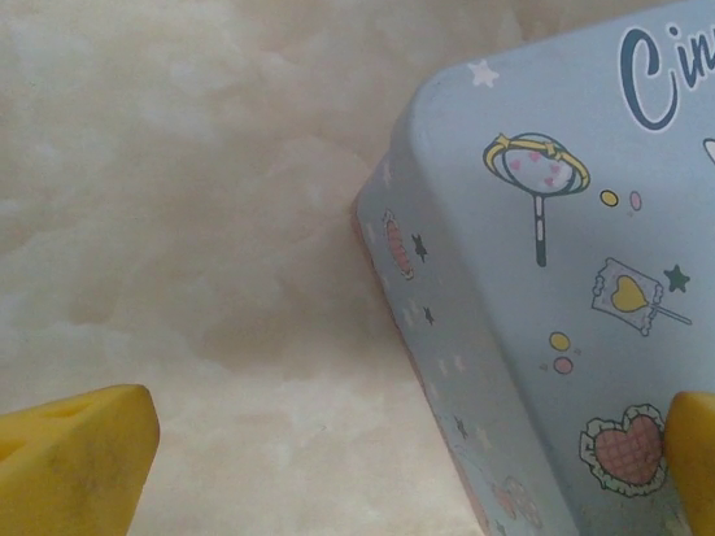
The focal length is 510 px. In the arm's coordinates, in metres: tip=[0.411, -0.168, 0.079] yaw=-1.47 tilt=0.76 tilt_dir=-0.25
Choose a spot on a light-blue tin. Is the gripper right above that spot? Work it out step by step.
Light-blue tin: at (584, 238)
Going straight down, the gripper lands at: (343, 393)
Gap right in the image ≈ 0.031 m
Gap up in the image ≈ 0.033 m
Image right, in the arm's axes = (cos(yaw), sin(yaw)) = (cos(-1.47), sin(-1.47)) = (0.101, -0.995)
Image up, in the arm's axes = (-sin(yaw), cos(yaw)) = (0.995, 0.101)
Move = gap right × image right + gap up × image up = 0.031 × (0.101, -0.995) + 0.033 × (0.995, 0.101) = (0.036, -0.028) m
Target = tip + move = (0.411, -0.168) + (0.036, -0.028) = (0.447, -0.196) m
Length of the move = √(0.036² + (-0.028)²) = 0.046 m
Lined up (within 0.02 m)? 0.046 ≥ 0.02, so no
